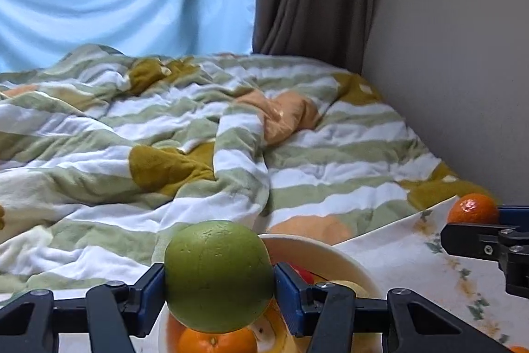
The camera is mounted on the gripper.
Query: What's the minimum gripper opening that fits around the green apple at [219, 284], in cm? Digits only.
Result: 4.2
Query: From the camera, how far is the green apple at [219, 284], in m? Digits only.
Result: 0.123
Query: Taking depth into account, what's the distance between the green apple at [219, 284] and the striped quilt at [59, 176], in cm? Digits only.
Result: 58.3
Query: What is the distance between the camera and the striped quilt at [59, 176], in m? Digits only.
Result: 0.612
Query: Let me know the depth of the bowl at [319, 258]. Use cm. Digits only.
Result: 30.8
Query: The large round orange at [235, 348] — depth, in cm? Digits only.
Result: 22.0
